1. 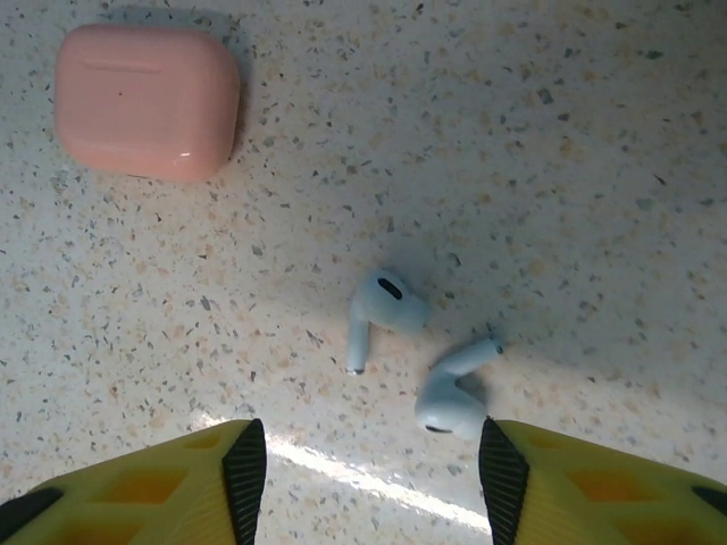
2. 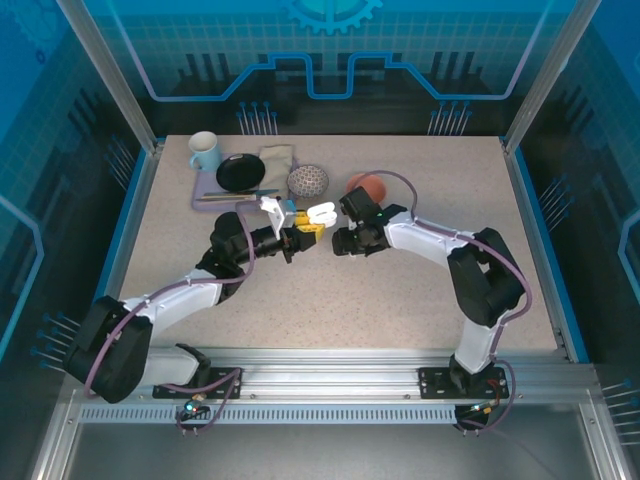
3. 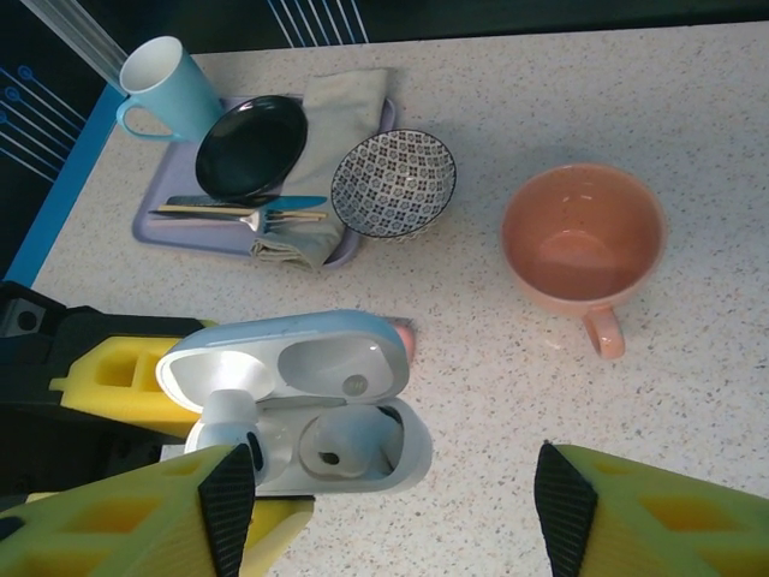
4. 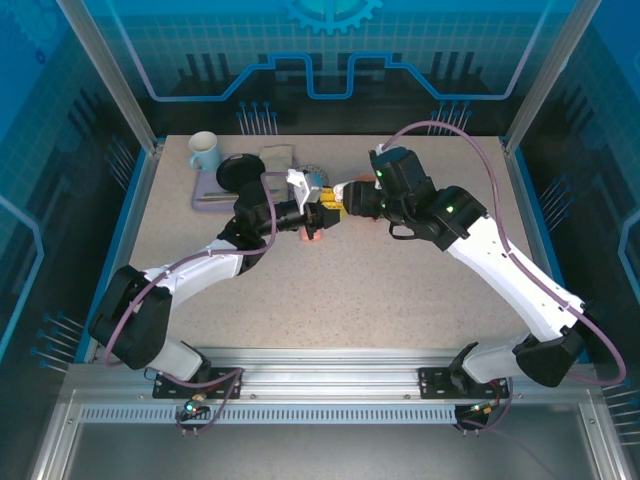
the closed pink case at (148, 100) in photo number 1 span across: 6 centimeters
